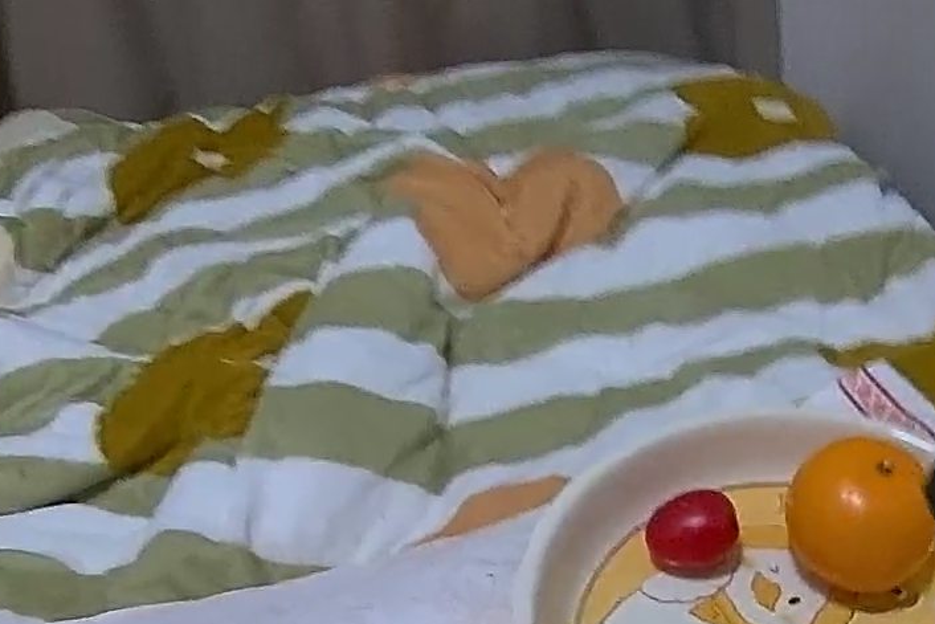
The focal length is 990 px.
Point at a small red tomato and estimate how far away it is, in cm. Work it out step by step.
Location: (693, 535)
Endpoints: (645, 531), (739, 531)
Size in the image = 739 - 645 = 94 px
Actual size: about 3.5 cm
Depth = focal length * actual size / size in the image = 990 * 3.5 / 94 = 36.9 cm
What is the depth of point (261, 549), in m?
0.616
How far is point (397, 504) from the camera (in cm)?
66.2
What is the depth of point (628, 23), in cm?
140.3
